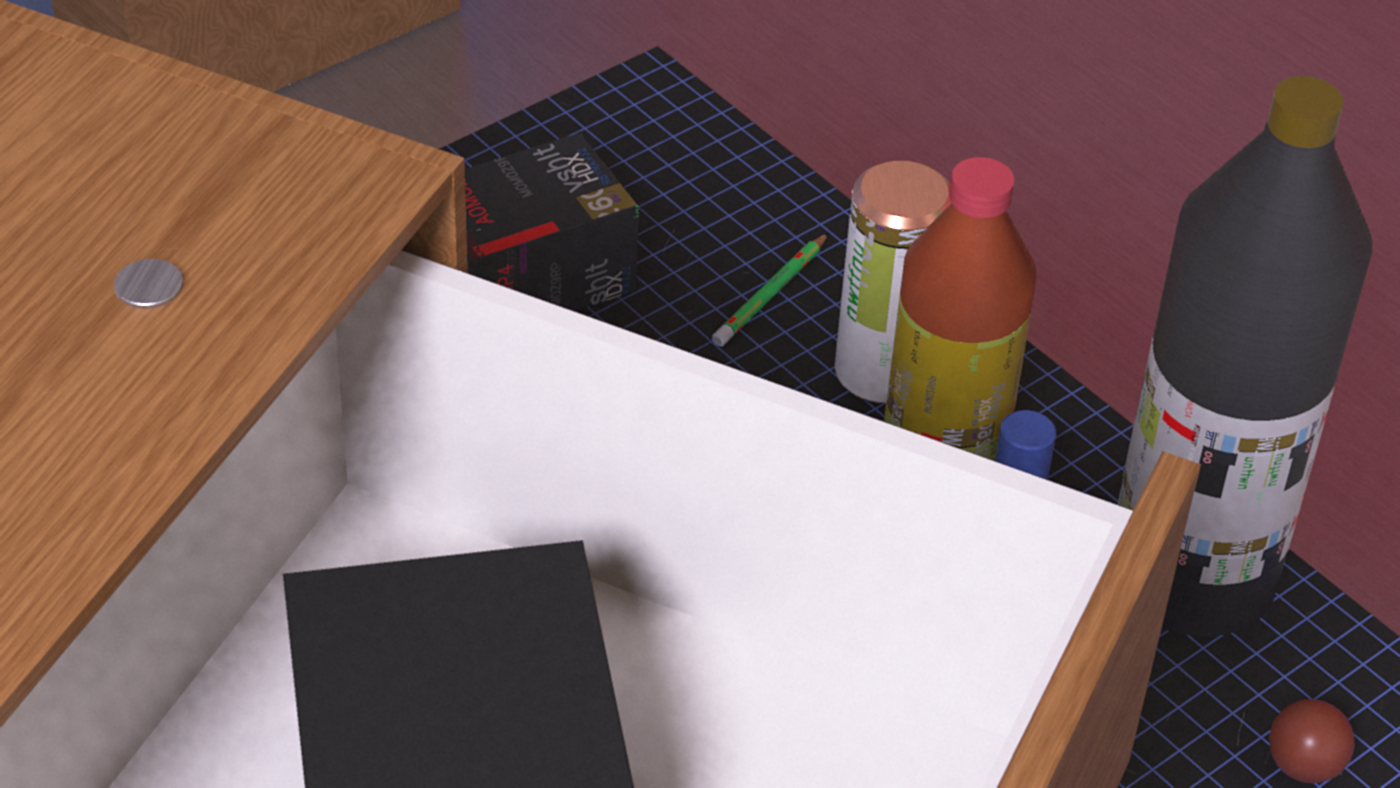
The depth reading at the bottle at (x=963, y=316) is 1.3 m.
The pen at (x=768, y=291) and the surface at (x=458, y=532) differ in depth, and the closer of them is the surface at (x=458, y=532).
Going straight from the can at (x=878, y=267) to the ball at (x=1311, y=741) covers 0.3 m.
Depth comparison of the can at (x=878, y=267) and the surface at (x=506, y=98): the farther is the surface at (x=506, y=98).
